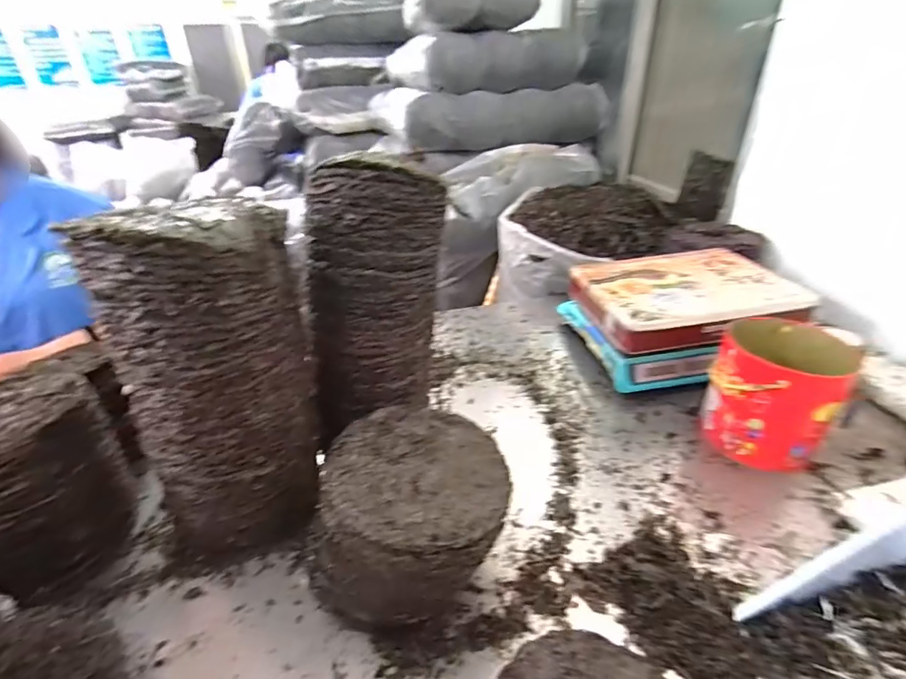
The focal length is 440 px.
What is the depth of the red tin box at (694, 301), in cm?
89.1
